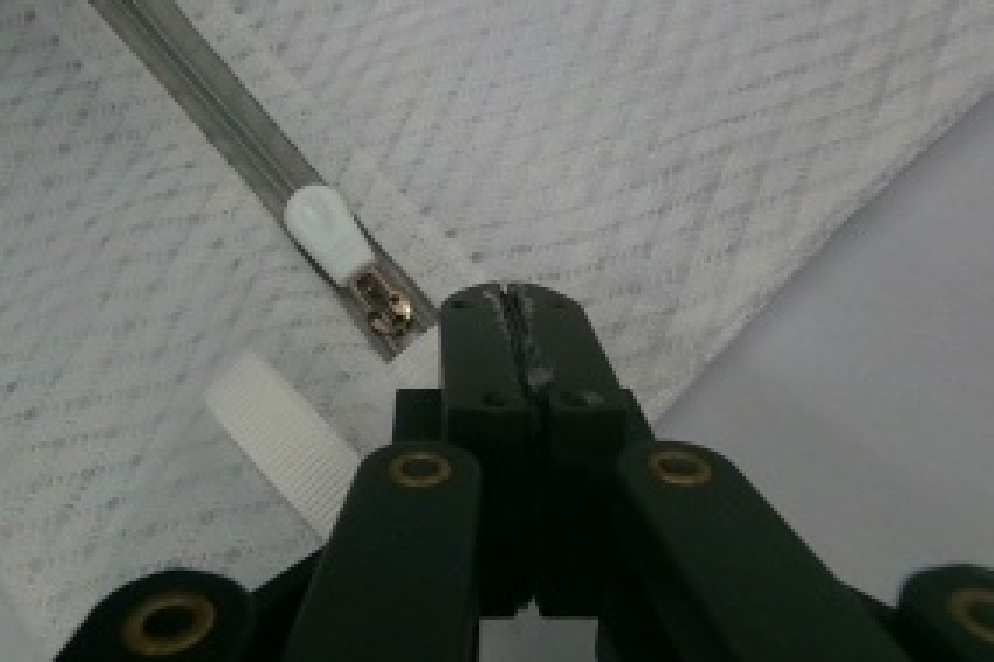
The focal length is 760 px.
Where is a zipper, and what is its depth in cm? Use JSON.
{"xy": [393, 313], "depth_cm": 11.0}
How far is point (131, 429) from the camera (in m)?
0.111
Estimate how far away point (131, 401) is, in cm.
11.4
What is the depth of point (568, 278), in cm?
12.2
